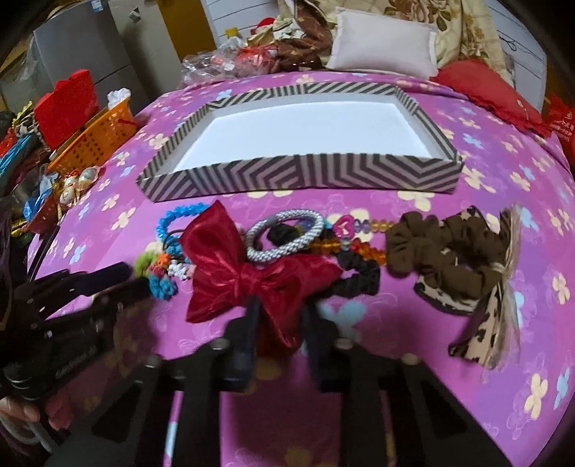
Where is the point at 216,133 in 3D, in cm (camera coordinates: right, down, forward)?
(-9.5, -17.5, 30.0)

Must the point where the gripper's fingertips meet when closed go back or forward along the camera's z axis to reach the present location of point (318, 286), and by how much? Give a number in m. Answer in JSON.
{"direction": "back", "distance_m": 0.020}

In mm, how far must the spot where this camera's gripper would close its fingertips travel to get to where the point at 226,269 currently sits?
39

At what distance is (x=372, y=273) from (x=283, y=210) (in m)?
0.090

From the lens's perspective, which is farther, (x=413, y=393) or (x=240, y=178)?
(x=240, y=178)

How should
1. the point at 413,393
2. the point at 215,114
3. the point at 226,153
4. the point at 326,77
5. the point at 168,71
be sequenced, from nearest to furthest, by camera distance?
the point at 413,393 < the point at 226,153 < the point at 215,114 < the point at 326,77 < the point at 168,71

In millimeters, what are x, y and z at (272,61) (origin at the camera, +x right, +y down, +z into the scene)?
(-19, -730, 642)

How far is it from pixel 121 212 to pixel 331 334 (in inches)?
11.74

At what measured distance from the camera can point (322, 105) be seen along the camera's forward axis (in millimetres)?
288

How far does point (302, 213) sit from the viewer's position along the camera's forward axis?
16.3cm

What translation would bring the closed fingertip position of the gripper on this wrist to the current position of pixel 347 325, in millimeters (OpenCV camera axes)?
(40, 10, -11)

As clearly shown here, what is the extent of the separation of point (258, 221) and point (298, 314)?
0.093m

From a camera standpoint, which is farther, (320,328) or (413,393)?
(320,328)

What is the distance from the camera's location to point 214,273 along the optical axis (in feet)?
0.439

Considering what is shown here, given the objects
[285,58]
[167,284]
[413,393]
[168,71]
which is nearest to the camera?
[413,393]

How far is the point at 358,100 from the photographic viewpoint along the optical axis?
0.279m

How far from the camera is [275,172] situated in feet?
0.570

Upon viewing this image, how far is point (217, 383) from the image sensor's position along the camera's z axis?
0.063m

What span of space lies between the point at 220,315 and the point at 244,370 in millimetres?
73

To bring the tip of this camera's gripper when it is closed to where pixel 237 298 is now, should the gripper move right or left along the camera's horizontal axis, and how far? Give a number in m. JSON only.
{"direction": "left", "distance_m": 0.025}

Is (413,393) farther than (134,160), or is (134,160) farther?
(134,160)

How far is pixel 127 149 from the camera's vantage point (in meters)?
0.427

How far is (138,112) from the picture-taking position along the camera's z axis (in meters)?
1.015

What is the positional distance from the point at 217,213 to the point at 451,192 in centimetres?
20.0

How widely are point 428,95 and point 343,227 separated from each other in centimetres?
44.1

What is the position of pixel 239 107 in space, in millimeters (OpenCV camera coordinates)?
(-65, -241, 325)

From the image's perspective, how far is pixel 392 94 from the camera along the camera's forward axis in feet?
0.835
